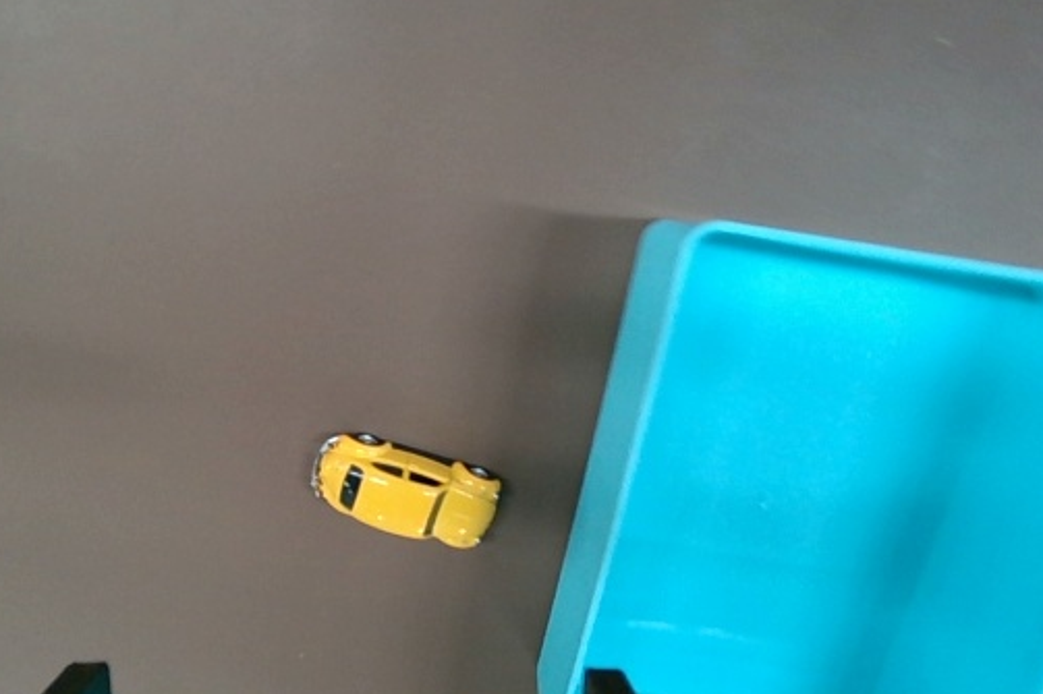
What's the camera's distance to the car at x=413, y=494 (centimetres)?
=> Approx. 45.0 cm
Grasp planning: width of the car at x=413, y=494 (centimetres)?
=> Approx. 5.0 cm
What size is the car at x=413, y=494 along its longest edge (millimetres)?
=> Approx. 110 mm
